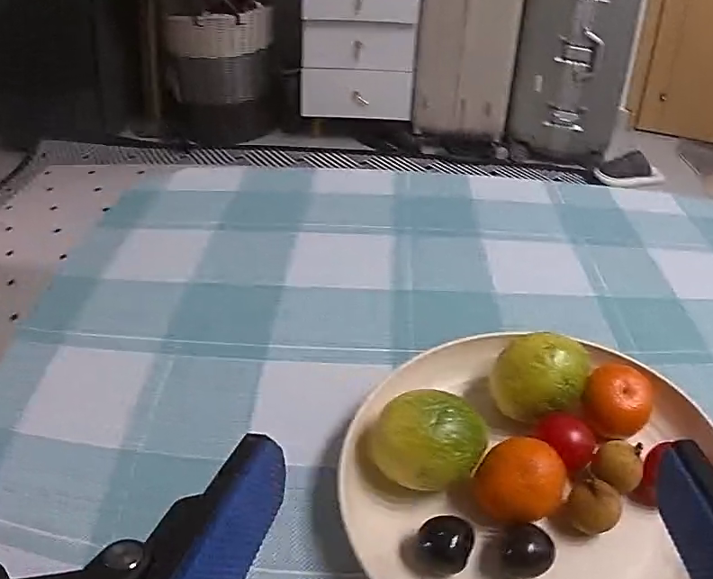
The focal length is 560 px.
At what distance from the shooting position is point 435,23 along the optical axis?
1464 mm

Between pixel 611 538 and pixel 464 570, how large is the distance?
0.241 feet

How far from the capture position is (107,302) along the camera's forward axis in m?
0.377

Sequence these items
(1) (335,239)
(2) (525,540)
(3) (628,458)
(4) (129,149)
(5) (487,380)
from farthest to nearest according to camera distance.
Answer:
(4) (129,149) → (1) (335,239) → (5) (487,380) → (3) (628,458) → (2) (525,540)

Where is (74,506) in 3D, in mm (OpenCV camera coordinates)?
(-152, 109, 245)

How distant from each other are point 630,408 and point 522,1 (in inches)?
58.40

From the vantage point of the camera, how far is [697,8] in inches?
65.52

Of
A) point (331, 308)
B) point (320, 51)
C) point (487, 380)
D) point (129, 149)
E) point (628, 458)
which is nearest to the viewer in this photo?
point (628, 458)

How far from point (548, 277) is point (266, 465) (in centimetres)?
33.8

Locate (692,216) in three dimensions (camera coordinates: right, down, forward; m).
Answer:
(0.340, -0.077, 0.488)

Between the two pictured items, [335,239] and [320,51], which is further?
[320,51]

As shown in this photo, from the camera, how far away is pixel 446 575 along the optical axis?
216 millimetres

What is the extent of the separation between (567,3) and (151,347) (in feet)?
4.916

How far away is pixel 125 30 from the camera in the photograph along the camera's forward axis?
5.530 ft

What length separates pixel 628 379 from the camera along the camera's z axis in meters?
0.263

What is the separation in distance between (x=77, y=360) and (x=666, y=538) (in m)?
0.357

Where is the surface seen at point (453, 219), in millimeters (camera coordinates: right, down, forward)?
(82, -61, 469)

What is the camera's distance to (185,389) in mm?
313

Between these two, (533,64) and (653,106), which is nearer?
(533,64)

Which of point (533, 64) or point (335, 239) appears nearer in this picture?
point (335, 239)

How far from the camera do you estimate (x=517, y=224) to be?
0.464 meters

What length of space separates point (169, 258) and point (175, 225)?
5.2cm

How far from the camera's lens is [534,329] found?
0.355 m
